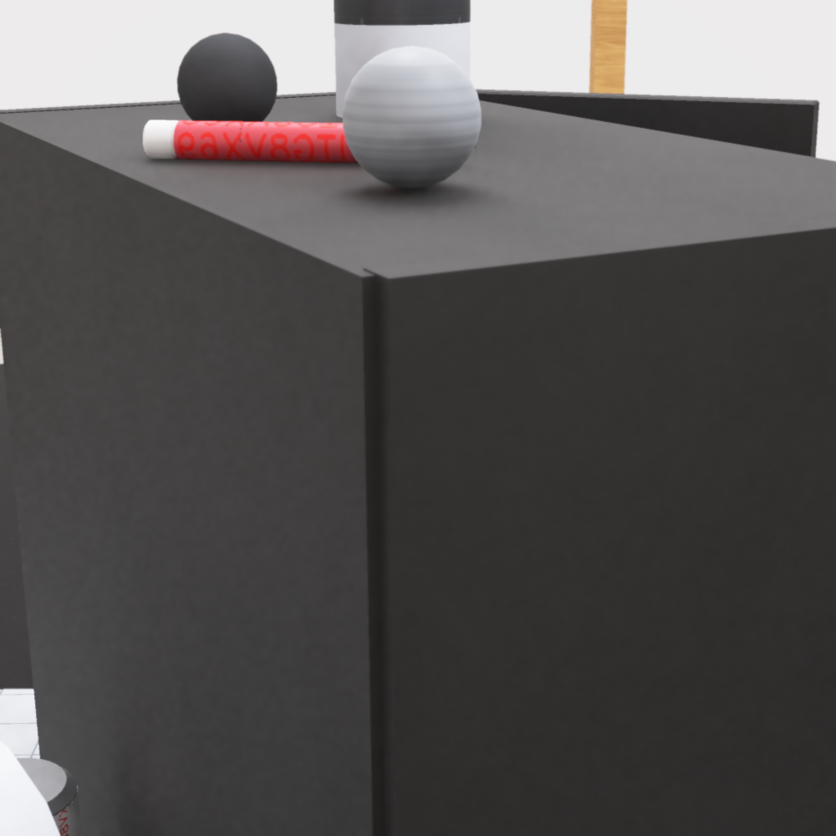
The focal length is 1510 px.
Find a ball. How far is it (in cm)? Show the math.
Location: (411, 117)
Edge pixels: (411, 46), (411, 187)
Span in pixels = 187 − 46 = 141 px
Actual span ≈ 4.2 cm
Distance = focal length × actual span / span in pixels = 1510 × 4.2 / 141 = 45.0 cm
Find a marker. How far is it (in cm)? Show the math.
Location: (247, 141)
Edge pixels: (250, 160), (251, 122)
Span in pixels = √((251 − 250)² + (160 − 122)²) = 38 px
Actual span ≈ 1.3 cm
Distance = focal length × actual span / span in pixels = 1510 × 1.3 / 38 = 51.7 cm
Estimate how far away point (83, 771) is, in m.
0.702
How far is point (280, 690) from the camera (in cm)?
43.8
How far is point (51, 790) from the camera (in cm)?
62.7
